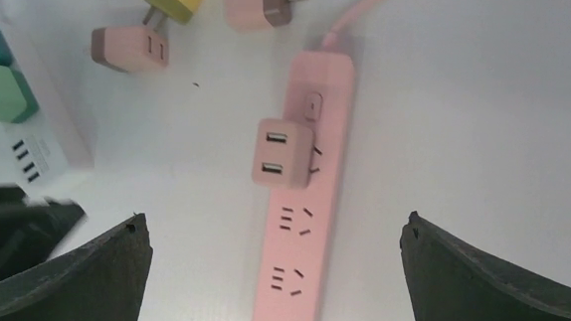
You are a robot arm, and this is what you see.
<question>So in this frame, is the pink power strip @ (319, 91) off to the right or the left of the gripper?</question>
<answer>Right</answer>
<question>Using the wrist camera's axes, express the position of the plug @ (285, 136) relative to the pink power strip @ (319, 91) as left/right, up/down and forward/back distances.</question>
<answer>Left: 0.9 in, down: 1.3 in, back: 1.6 in</answer>
